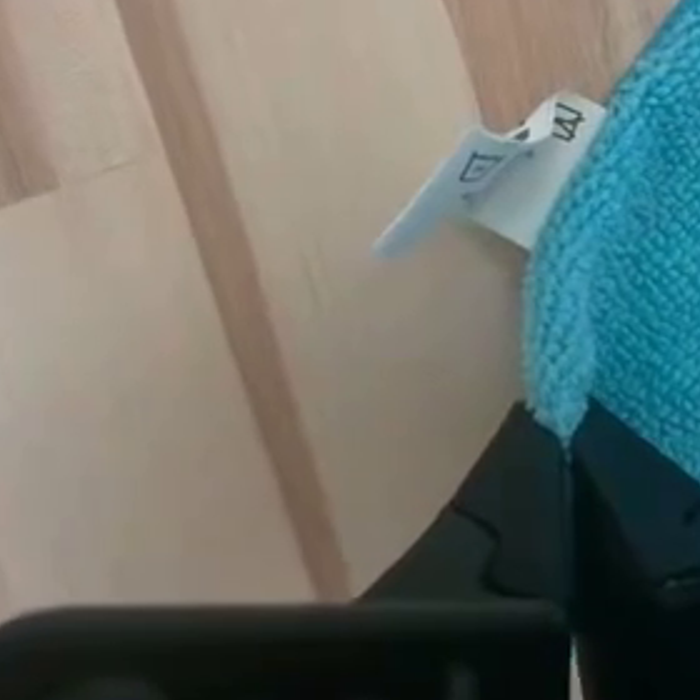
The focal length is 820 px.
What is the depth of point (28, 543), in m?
0.11
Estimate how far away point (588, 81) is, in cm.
10.7
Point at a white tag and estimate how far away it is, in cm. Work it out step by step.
Pixel: (496, 183)
Edges: (456, 152), (541, 223)
Size in the image = sqrt((541 - 456)^2 + (223 - 152)^2) = 111 px
Real size ≈ 1.4 cm
Depth = focal length * real size / size in the image = 820 * 1.4 / 111 = 10.3 cm
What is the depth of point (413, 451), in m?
0.11
